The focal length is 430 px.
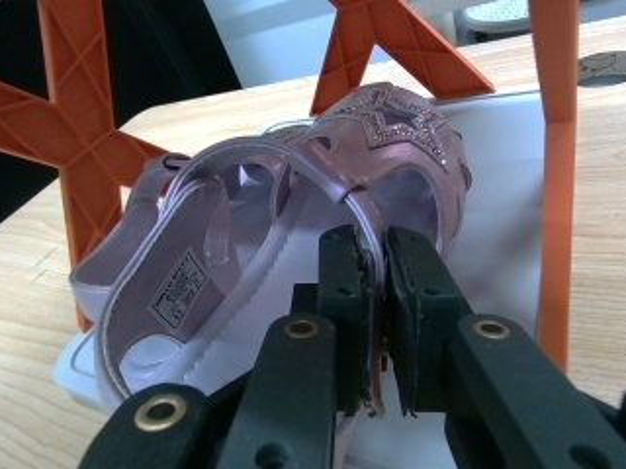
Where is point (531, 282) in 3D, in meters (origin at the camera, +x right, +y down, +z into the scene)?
(0.085, 0.019, 0.161)

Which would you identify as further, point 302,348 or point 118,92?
point 118,92

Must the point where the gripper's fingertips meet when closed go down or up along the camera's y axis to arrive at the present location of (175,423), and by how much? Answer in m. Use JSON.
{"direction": "down", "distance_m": 0.017}

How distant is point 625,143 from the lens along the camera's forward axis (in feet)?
0.693

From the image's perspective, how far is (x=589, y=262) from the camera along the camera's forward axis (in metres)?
0.169

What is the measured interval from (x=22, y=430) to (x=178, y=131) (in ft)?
1.098

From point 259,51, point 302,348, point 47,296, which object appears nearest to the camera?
point 302,348

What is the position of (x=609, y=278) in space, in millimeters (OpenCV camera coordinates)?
(116, 17, 160)

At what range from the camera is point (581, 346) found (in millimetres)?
146

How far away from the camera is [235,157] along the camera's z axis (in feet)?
0.445

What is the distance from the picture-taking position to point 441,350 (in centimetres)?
7.5

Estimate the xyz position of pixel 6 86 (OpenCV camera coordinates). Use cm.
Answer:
(-14.6, -7.0, 20.8)

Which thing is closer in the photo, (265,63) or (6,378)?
(6,378)

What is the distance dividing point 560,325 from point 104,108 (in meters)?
0.252

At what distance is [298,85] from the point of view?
0.457m

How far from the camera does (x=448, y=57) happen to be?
10.56 inches

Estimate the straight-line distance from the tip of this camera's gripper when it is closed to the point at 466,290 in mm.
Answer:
78

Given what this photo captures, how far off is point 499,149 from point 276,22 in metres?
1.207

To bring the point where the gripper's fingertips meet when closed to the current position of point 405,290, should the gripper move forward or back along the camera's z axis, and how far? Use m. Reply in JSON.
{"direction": "back", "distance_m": 0.031}

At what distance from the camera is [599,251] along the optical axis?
0.171 metres

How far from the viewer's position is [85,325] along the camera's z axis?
241mm

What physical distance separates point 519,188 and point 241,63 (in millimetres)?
1333

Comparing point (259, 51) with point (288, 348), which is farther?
point (259, 51)

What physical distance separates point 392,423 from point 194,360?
0.071m

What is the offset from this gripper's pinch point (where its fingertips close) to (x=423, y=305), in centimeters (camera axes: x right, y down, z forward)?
(0.5, 0.6, -3.8)

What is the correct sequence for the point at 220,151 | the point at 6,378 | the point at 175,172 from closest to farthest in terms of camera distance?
the point at 220,151
the point at 175,172
the point at 6,378

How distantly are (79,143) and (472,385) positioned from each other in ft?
0.796
